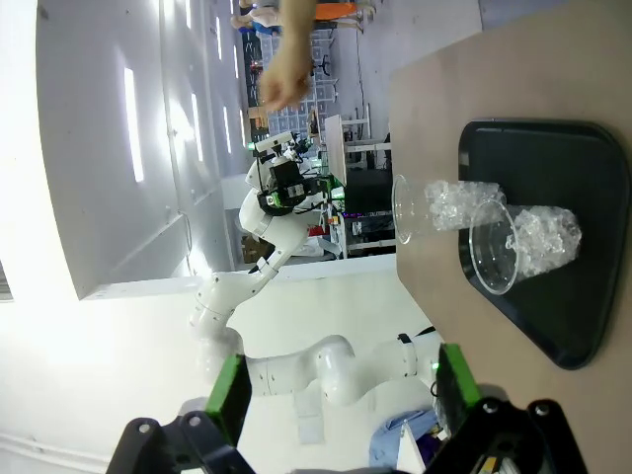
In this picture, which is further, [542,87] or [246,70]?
[246,70]

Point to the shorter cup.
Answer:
[523,246]

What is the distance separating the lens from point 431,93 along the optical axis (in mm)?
788

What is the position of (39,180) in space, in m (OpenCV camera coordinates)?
(-1.254, -0.320, 1.332)

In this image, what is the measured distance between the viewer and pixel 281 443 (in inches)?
62.39

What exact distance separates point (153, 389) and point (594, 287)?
1.691m

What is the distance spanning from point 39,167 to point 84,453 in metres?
1.577

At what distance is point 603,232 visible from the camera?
0.285 meters

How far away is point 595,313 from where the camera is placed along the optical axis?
304 millimetres

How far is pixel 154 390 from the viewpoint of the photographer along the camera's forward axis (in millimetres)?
1491

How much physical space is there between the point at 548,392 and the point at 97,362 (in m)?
1.748

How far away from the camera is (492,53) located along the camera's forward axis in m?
0.448

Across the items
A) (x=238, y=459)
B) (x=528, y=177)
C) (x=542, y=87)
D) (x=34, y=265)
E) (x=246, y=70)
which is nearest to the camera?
(x=238, y=459)

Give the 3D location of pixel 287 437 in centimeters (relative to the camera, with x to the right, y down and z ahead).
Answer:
(-10.0, 91.6, 157.8)

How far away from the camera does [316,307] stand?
143.1 cm

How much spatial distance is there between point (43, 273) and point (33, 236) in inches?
7.27

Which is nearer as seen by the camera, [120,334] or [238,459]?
[238,459]

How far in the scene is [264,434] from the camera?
1.573 meters
